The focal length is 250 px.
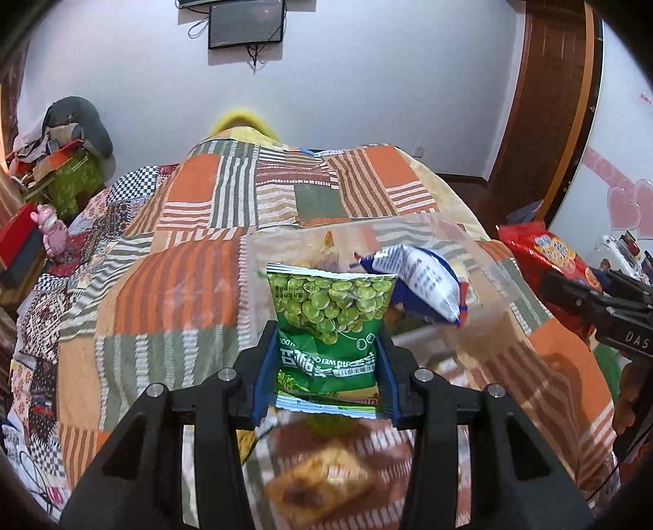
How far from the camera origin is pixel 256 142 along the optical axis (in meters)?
0.693

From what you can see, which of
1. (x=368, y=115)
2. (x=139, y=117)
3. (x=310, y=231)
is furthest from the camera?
(x=368, y=115)

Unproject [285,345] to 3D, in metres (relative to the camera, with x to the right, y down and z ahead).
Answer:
(-0.018, 0.035, 0.101)

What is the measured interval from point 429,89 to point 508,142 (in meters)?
0.909

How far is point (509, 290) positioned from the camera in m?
0.290

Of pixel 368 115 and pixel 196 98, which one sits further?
pixel 368 115

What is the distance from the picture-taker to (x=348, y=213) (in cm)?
53.0

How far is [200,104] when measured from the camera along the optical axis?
1.075 meters

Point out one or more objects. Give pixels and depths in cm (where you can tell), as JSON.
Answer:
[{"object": "clear plastic box", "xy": [485, 281]}, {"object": "wooden door", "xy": [550, 102]}, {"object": "patchwork quilt", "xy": [203, 253], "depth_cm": 30.3}, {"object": "pink toy", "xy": [51, 232]}, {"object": "green pea snack packet", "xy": [330, 321], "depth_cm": 9.8}, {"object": "brown snack packet", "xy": [322, 485]}]

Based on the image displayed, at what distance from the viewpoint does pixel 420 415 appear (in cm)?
6.1

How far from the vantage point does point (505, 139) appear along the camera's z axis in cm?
158.1

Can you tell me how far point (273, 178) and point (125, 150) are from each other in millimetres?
1341

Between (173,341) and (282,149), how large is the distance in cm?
67.8

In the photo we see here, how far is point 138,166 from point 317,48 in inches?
50.87

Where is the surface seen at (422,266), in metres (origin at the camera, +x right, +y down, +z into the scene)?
(0.073, 0.002, 0.184)

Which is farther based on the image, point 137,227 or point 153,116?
point 153,116

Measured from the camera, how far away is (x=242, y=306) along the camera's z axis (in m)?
0.274

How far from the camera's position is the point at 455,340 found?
0.779ft
